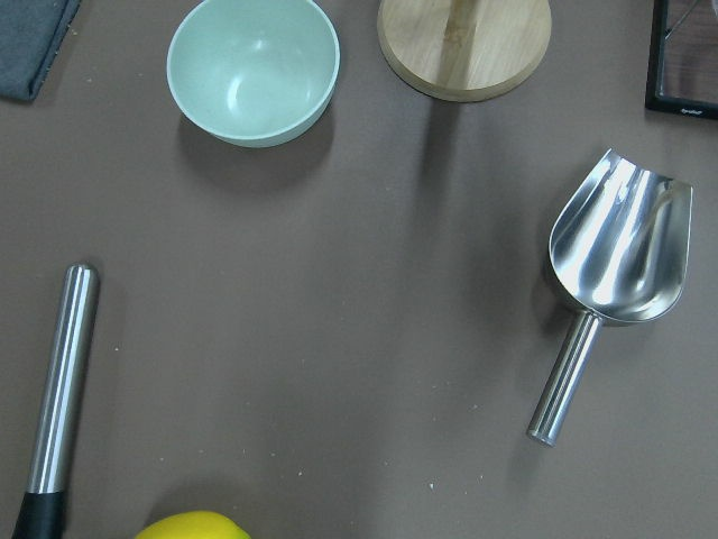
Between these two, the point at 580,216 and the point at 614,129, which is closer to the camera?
the point at 580,216

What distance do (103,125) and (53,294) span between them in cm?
15.3

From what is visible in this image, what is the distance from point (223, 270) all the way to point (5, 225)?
0.644 ft

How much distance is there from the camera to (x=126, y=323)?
417 millimetres

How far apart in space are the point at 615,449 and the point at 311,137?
1.115ft

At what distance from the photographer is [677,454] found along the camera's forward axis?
375 millimetres

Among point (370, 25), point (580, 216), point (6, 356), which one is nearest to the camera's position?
point (580, 216)

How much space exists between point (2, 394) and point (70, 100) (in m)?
0.257

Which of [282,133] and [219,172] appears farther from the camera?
[219,172]

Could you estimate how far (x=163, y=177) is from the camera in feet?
1.450

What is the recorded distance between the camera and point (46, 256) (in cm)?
43.2

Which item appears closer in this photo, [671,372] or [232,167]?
[671,372]

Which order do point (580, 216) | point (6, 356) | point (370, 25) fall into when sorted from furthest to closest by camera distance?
point (370, 25) → point (6, 356) → point (580, 216)

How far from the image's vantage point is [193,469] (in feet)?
1.280

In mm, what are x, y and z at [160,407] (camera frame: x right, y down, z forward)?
(-154, 108, 401)

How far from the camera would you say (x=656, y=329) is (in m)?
0.394

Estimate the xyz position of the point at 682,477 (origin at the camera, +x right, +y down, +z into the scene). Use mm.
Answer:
(232, 151, 371)

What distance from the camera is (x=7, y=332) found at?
420 mm

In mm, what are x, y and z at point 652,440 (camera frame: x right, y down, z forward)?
(213, 126, 378)

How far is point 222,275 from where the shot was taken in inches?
16.57

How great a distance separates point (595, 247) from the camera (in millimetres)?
382

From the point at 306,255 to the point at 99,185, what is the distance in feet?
0.626

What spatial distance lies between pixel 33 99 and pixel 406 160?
0.338 meters
